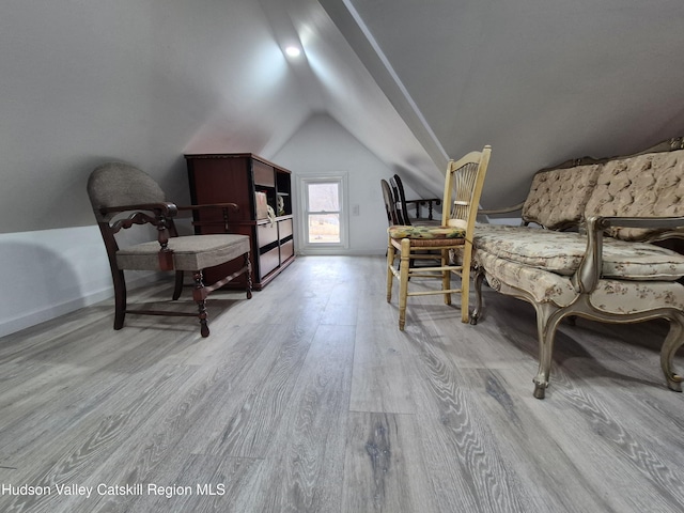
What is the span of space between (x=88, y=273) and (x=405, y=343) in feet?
7.74

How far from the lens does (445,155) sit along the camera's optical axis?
2.24 m

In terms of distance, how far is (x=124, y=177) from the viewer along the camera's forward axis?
5.55 feet

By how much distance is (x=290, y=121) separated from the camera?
342cm

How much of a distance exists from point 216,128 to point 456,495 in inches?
111

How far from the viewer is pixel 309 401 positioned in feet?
3.29

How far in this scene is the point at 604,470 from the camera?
721 mm

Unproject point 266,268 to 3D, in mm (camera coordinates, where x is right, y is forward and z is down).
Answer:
(-699, 2578, 114)

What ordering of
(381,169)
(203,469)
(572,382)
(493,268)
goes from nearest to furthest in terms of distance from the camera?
(203,469) → (572,382) → (493,268) → (381,169)

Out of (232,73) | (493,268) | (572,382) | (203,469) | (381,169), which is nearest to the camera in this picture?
(203,469)

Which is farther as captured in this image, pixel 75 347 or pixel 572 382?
pixel 75 347

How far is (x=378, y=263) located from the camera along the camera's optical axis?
340cm

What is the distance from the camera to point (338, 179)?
13.0ft

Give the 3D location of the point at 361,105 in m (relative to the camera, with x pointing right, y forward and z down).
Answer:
(0.17, 2.44, -1.33)

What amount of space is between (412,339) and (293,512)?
966 mm

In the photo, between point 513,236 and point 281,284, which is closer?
point 513,236

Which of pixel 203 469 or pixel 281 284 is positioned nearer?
pixel 203 469

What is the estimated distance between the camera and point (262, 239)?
8.10 ft

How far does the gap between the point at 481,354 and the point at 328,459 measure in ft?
2.86

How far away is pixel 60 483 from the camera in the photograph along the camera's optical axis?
0.72 meters

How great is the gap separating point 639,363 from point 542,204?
1314 millimetres

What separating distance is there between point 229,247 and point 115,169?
794mm

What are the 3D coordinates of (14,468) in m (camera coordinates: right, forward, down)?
(-0.89, 0.76, 0.58)
